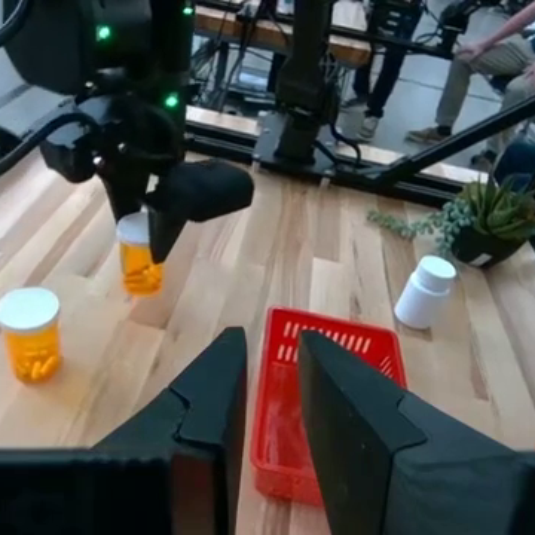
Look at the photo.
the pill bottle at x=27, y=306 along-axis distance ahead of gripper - 230 mm
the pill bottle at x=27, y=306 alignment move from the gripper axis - Left by 164 mm, then down by 91 mm
